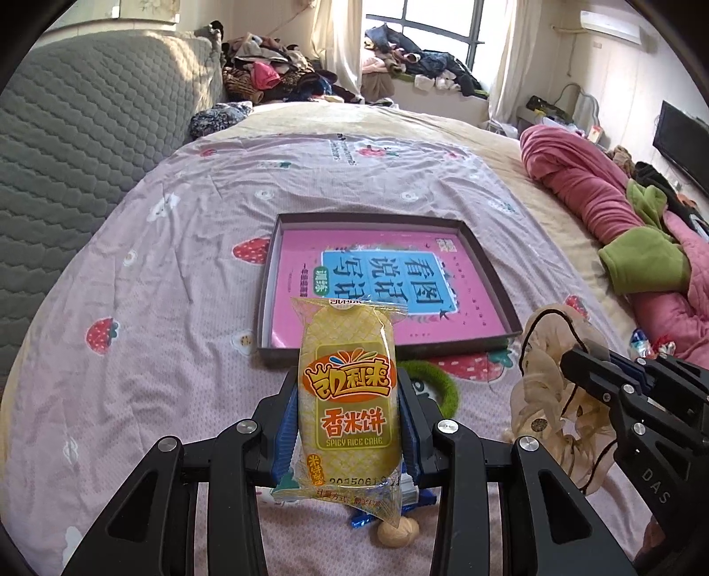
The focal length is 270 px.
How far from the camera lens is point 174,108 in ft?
2.201

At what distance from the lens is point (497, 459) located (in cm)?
6.4

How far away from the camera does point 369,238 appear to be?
40.8cm

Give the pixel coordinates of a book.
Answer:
[386,288]

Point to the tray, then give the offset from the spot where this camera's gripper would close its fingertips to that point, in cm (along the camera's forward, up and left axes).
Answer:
[488, 270], offset (22.9, 8.2, -19.9)

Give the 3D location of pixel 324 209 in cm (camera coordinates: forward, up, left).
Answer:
(43.6, 15.7, 4.3)

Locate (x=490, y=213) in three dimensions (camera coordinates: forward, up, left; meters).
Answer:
(0.496, 0.188, -0.293)

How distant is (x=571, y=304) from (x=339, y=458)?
466 mm

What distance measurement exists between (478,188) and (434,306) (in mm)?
422

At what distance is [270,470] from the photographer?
0.064m

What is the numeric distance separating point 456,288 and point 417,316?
0.083 m

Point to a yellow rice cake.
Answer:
[348, 395]

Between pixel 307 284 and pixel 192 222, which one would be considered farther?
pixel 192 222

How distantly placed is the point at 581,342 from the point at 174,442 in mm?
187

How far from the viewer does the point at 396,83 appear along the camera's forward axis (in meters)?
1.945

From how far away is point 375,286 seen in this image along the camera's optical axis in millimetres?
346

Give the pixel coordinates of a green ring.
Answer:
(437, 383)

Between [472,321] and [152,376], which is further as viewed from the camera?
[472,321]

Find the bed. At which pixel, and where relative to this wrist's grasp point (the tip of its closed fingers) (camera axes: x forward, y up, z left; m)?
(177,275), offset (0.198, 0.075, 0.241)

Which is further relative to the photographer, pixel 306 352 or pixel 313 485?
pixel 306 352

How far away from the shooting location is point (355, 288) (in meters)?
0.343

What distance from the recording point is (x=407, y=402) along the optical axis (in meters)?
0.095
